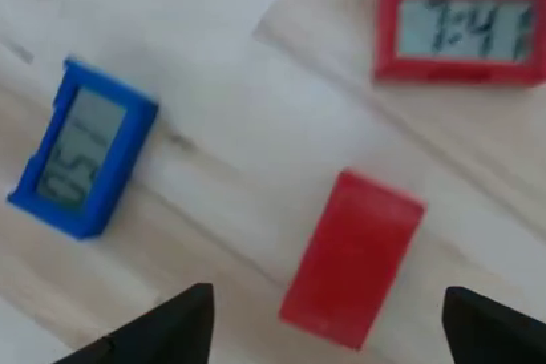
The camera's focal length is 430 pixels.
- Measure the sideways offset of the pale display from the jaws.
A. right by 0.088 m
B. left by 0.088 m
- B
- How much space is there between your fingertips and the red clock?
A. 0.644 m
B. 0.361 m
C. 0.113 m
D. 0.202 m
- C
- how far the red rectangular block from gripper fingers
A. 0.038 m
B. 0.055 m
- B
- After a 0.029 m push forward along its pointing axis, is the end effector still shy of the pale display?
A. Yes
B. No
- A
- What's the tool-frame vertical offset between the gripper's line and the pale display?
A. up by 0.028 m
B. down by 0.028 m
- A
